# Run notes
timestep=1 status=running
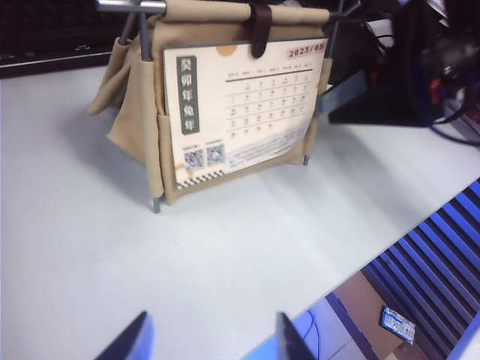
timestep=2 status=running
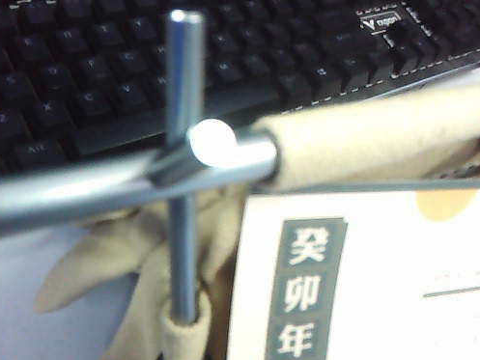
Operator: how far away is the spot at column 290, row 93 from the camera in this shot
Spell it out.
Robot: Twenty-three centimetres
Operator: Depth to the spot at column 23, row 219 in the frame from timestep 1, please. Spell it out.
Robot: Twenty-five centimetres
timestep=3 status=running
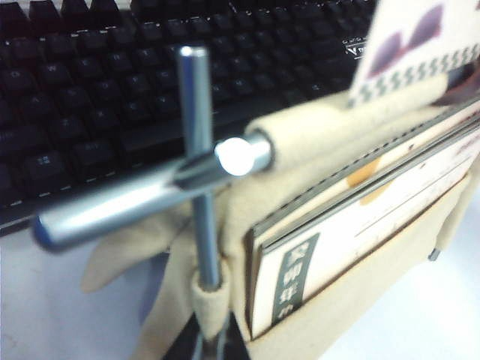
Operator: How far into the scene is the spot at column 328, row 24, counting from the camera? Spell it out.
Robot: Twenty-eight centimetres
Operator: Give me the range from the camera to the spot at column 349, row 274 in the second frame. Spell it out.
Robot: Eleven centimetres
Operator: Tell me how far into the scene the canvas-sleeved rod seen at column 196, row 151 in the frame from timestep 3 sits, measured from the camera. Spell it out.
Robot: Seven centimetres
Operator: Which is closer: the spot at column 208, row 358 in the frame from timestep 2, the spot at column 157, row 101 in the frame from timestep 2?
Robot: The spot at column 208, row 358 in the frame from timestep 2
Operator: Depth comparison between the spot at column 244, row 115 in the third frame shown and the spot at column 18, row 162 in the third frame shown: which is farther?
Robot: The spot at column 244, row 115 in the third frame shown
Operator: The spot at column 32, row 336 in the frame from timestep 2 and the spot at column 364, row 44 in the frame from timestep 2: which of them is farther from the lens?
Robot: The spot at column 364, row 44 in the frame from timestep 2
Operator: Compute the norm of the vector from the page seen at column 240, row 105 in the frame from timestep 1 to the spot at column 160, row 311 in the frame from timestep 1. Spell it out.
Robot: Seventeen centimetres
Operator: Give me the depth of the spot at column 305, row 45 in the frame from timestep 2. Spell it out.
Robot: Twenty-five centimetres
